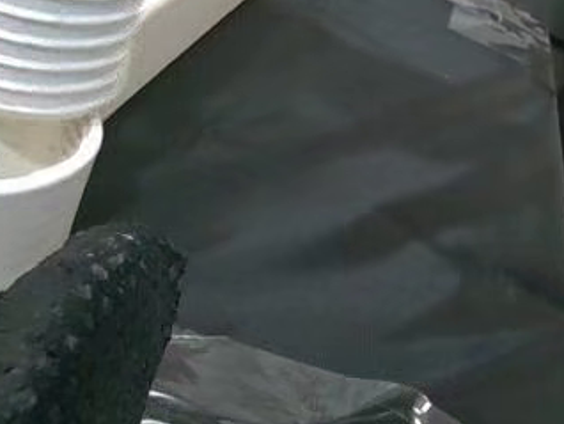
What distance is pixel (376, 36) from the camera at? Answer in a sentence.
The range from the camera to pixel (376, 36) is 0.410 m.
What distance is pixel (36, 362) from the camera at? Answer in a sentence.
The range from the camera to pixel (36, 362) is 0.067 m.
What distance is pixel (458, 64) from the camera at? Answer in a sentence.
The range from the camera to pixel (458, 64) is 0.420 m.
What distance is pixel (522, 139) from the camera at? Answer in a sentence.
The range from the camera to pixel (522, 139) is 0.373 m.
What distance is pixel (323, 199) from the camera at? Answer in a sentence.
The range from the camera to pixel (323, 199) is 0.270 m.
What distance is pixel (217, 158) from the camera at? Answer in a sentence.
The range from the camera to pixel (217, 158) is 0.266 m.
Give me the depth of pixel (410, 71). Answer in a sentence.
By my estimate, pixel (410, 71) is 0.387 m from the camera.
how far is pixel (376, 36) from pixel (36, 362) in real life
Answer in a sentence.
A straight line from pixel (36, 362) to pixel (376, 36) would be 0.369 m long.
